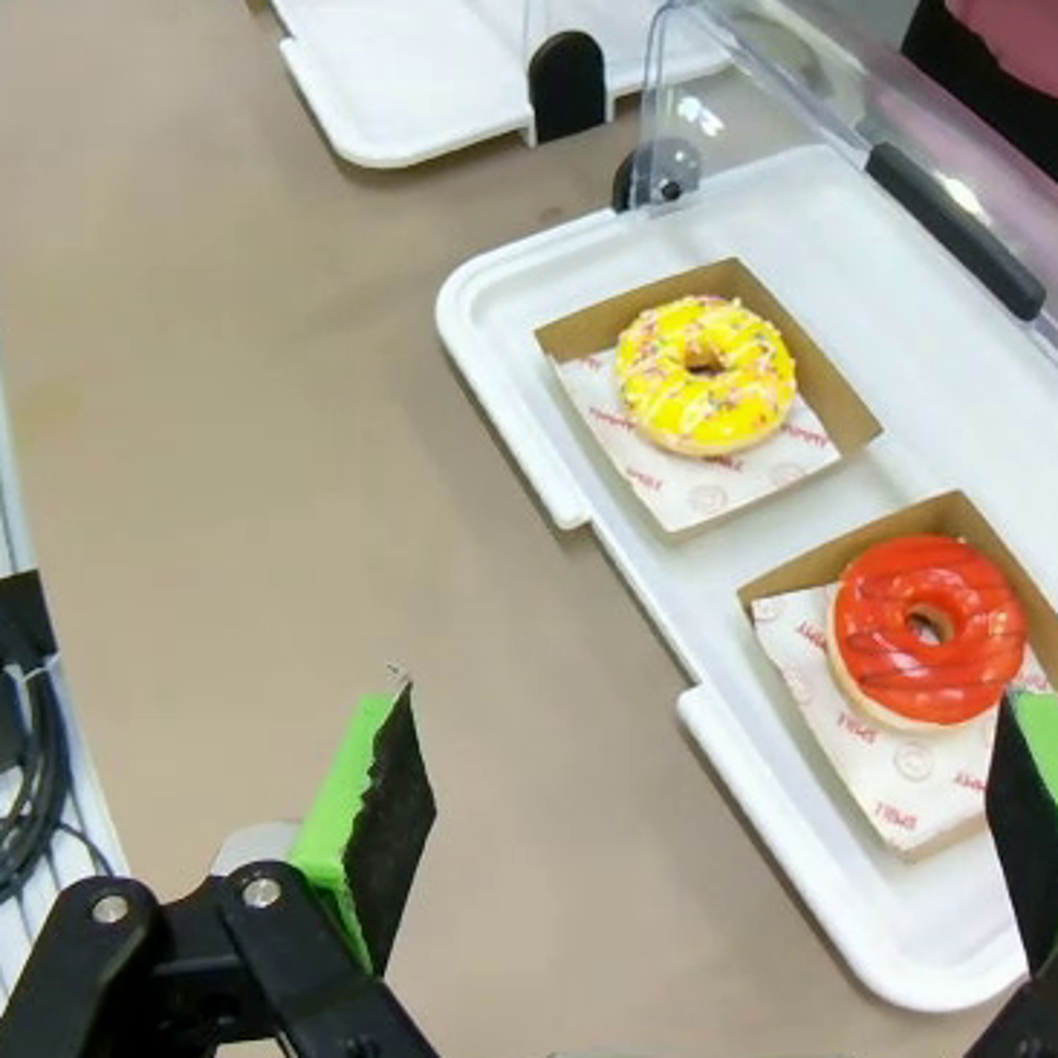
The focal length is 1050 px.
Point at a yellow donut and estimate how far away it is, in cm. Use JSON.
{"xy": [700, 368], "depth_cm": 54.9}
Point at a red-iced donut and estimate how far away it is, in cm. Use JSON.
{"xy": [926, 648], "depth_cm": 44.0}
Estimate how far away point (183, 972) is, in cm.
8.6
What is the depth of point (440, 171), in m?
0.661
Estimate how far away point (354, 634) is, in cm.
47.1
